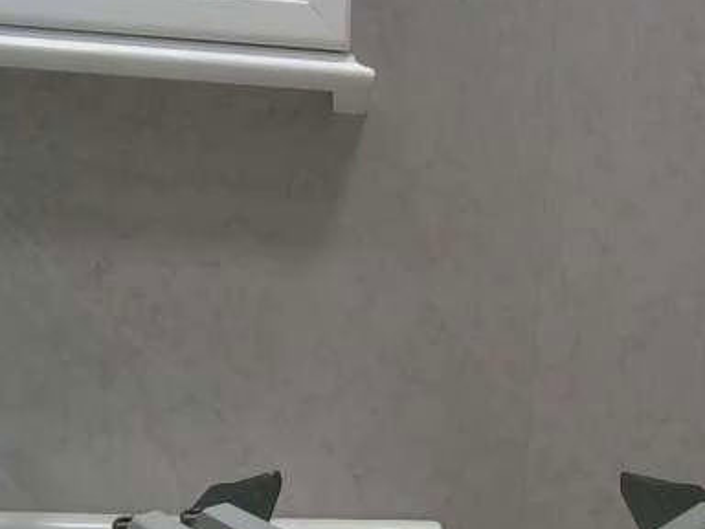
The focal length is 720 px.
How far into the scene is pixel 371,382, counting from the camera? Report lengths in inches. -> 25.0 in
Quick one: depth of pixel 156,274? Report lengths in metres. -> 0.628 m
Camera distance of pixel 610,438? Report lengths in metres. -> 0.637 m
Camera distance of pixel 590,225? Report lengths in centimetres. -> 62.0 cm
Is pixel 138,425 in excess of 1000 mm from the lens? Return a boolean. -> false
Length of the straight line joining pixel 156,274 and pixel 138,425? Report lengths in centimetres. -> 13.5 cm
